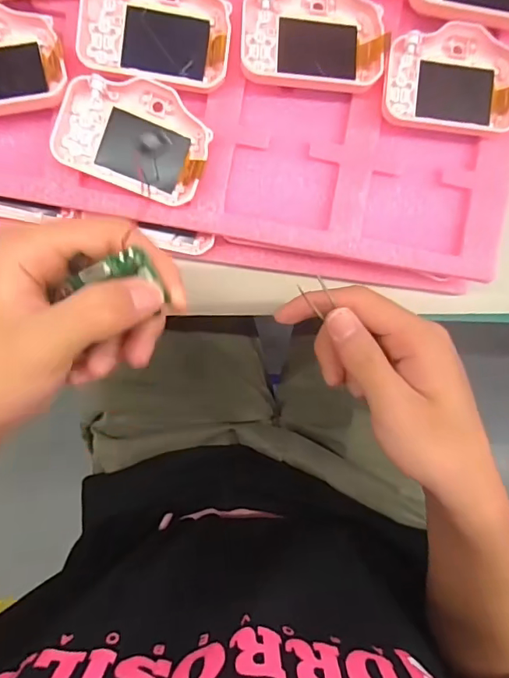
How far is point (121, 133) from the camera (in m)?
0.273
